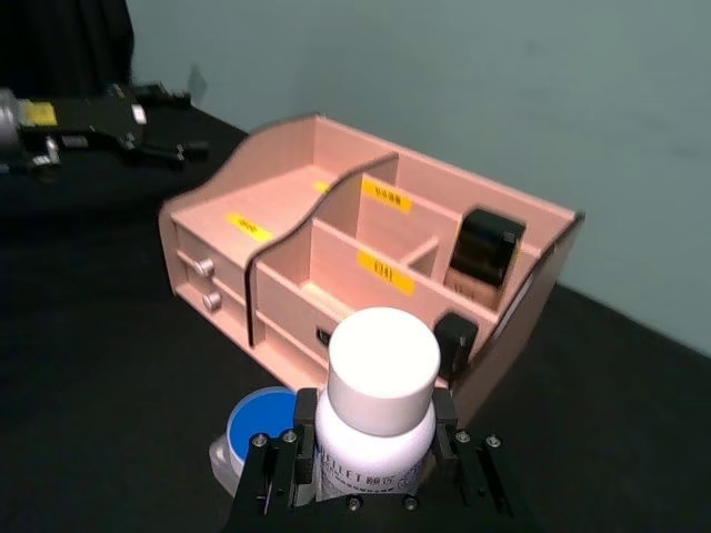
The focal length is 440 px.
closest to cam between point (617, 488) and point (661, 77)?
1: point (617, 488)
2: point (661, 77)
1
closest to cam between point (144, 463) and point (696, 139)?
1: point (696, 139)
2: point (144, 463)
2
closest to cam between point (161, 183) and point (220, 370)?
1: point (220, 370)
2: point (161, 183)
1
